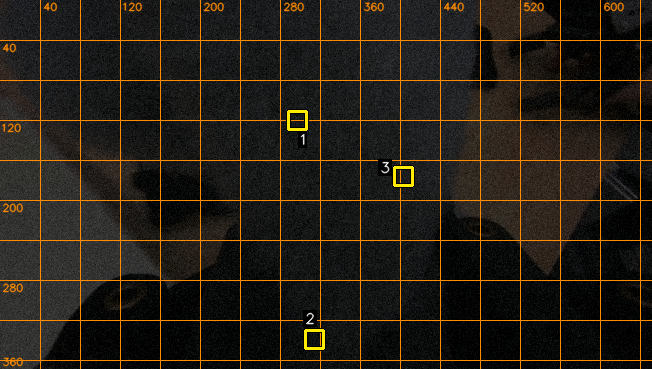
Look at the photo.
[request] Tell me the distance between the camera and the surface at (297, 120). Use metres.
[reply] 0.061 m.
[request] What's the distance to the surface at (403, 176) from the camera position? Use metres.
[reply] 0.066 m.
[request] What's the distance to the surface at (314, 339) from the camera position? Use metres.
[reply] 0.064 m.
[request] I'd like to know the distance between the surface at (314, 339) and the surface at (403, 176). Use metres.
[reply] 0.036 m.
